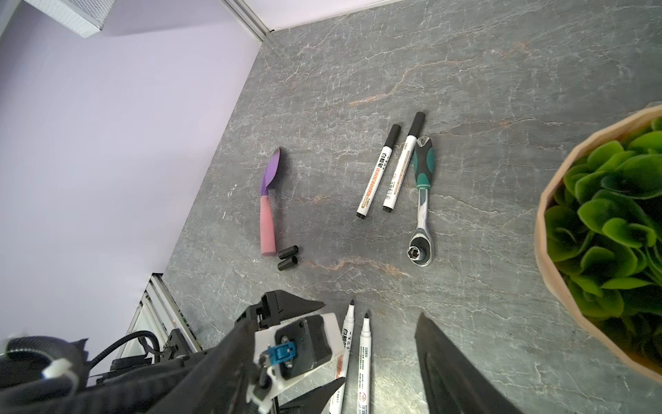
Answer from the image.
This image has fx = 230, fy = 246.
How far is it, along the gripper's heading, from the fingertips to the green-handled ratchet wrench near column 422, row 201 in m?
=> I'd say 0.195 meters.
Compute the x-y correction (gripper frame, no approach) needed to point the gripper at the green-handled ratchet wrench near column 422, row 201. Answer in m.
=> Move the gripper 0.109 meters right and 0.040 meters down.
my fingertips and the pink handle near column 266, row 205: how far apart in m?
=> The gap is 0.352 meters.
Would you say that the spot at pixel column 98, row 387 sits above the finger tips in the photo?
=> No.
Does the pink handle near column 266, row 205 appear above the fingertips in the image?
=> Yes.
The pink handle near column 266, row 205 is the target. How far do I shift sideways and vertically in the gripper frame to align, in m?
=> To center the pink handle near column 266, row 205 on the tool axis, the gripper moves 0.124 meters left and 0.106 meters down.
